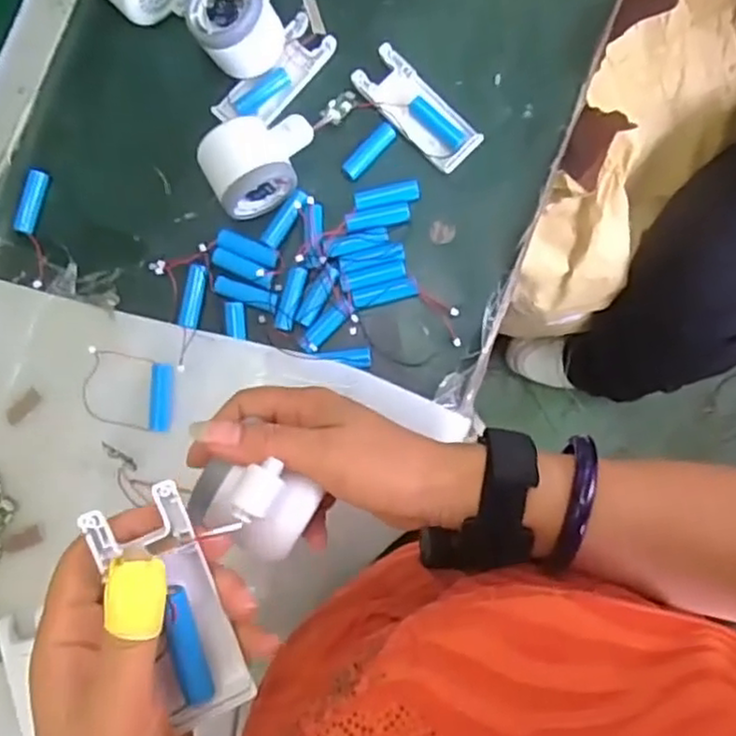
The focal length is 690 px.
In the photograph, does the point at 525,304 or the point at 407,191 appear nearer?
the point at 407,191

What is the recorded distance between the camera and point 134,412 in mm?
509

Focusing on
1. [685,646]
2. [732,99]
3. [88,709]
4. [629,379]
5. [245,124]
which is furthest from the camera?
[629,379]

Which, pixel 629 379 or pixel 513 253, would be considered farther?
pixel 629 379

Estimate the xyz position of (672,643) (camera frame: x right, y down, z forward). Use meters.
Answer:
(0.093, 0.084, 0.210)

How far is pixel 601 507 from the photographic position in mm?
328

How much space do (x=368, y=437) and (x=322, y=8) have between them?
378 mm

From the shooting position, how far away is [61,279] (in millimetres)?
539

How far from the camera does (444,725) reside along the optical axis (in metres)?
0.22

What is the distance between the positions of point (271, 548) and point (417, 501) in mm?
72

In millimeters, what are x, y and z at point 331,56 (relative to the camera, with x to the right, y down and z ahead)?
(-29, -245, 542)

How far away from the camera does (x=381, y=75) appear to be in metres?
0.53

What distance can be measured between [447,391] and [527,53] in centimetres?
26.6

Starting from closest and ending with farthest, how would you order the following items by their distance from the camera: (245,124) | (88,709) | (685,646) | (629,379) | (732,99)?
1. (685,646)
2. (88,709)
3. (245,124)
4. (732,99)
5. (629,379)

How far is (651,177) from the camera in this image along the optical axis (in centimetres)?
77.6

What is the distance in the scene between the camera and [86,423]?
1.688 feet

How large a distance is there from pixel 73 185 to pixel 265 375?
0.720ft

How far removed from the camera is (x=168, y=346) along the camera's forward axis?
50.3cm

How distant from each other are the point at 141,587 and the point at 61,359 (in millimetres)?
318

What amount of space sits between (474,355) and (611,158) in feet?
0.79

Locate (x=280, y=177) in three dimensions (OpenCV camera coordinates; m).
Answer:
(-0.065, -0.141, 0.509)

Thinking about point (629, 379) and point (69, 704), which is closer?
point (69, 704)

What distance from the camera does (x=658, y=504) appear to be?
0.32 meters
